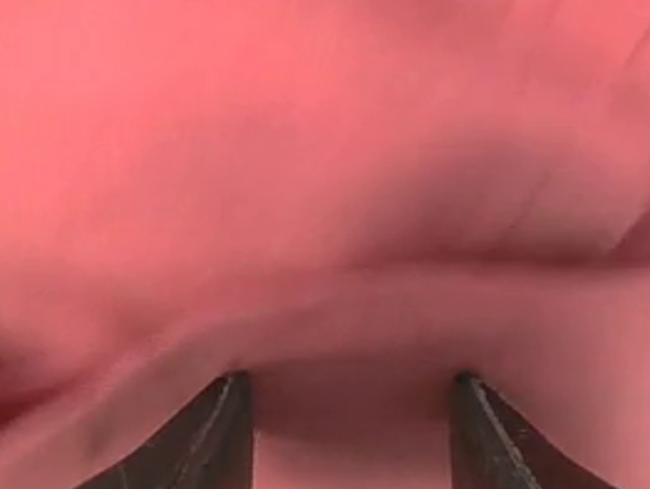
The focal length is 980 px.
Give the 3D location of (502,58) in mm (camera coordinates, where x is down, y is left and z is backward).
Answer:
(-27, -25, -140)

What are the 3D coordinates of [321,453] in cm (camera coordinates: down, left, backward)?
(3.4, 0.1, -16.0)

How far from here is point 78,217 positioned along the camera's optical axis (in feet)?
0.52

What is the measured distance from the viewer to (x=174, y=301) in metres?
0.16

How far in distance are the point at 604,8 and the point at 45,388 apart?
11.0cm

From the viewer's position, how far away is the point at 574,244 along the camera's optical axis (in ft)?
0.48

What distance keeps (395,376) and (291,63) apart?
1.97 inches

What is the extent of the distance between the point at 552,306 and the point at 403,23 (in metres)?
0.05

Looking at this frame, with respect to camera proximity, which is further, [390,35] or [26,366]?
[26,366]

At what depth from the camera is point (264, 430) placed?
0.16 m

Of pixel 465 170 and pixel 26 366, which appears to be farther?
pixel 26 366

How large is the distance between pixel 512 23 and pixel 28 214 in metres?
0.08

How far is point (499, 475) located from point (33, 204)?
92 mm

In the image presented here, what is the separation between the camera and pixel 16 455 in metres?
0.17

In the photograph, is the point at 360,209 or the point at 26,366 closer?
the point at 360,209

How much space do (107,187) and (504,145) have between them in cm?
6.2

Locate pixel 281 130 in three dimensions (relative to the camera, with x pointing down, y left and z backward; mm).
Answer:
(-17, 6, -147)

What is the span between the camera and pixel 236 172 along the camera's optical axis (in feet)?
0.49

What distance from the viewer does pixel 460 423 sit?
14.0 centimetres

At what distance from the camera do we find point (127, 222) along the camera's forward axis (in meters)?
0.16

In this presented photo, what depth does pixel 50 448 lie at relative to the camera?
0.16 meters
